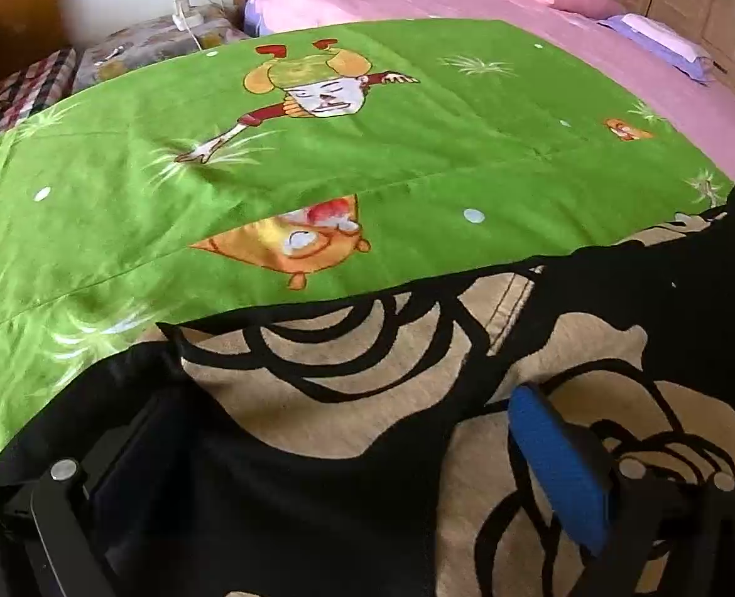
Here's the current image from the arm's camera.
> The spot at (423, 230) is how far from the camera?
164mm
> Which is nearer to us in this shot, the spot at (294, 518) or the spot at (65, 321)?
the spot at (294, 518)
> Distance of the spot at (294, 518) relative to the spot at (112, 26)?
1525mm
